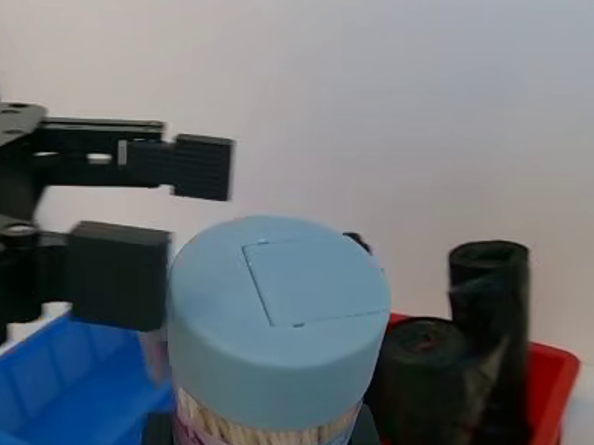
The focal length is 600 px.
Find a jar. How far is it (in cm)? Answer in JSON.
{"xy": [277, 300], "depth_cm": 11.8}
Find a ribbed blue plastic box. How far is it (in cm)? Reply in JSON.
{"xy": [47, 419], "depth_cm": 53.5}
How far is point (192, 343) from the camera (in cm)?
11.4
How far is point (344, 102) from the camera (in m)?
0.545
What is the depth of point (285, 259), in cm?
12.8
